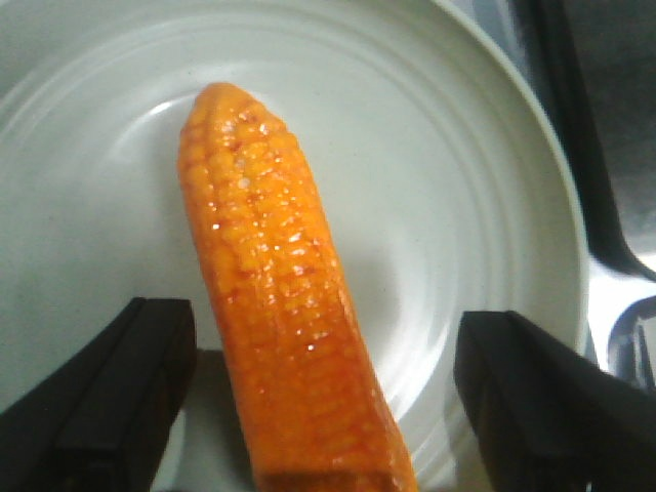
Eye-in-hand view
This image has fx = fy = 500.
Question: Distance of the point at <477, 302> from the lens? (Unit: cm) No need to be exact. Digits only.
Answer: 17

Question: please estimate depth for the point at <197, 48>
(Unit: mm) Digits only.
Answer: 158

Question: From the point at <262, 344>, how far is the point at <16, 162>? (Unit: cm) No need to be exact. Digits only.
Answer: 9

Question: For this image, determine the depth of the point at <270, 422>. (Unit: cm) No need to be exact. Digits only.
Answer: 11

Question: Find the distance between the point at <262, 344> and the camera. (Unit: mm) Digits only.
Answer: 115

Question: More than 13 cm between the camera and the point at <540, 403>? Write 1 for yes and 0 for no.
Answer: 0

